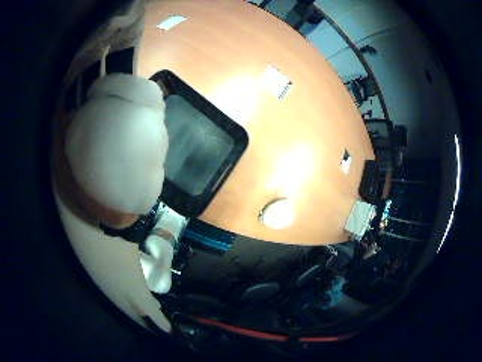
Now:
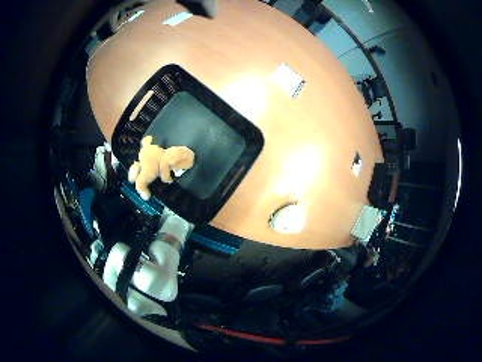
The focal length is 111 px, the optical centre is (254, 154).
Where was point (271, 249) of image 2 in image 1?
[266, 247]
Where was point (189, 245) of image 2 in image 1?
[184, 242]
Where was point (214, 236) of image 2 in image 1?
[207, 232]
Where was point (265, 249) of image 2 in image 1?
[258, 246]
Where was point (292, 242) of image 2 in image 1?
[283, 237]
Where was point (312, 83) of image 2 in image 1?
[299, 84]
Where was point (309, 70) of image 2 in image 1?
[296, 71]
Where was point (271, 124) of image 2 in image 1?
[259, 124]
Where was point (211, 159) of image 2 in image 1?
[201, 157]
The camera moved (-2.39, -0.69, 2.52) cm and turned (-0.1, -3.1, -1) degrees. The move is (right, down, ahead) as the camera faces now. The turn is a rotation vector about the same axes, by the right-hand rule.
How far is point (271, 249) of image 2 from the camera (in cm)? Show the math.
In image 1: (266, 247)
Lens distortion: too large to triangulate
Depth by eye ~ 130.8 cm
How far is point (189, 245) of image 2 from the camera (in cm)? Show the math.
In image 1: (184, 242)
Lens distortion: too large to triangulate
Depth by eye ~ 37.1 cm
